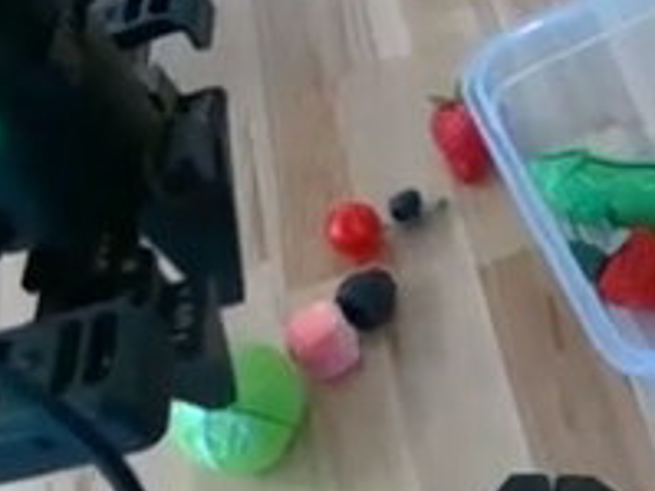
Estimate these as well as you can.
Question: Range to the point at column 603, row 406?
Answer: 15.0 in

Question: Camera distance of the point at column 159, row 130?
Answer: 11.5 in

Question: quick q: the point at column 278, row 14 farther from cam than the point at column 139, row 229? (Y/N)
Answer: Y

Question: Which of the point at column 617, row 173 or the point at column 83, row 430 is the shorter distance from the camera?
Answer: The point at column 83, row 430

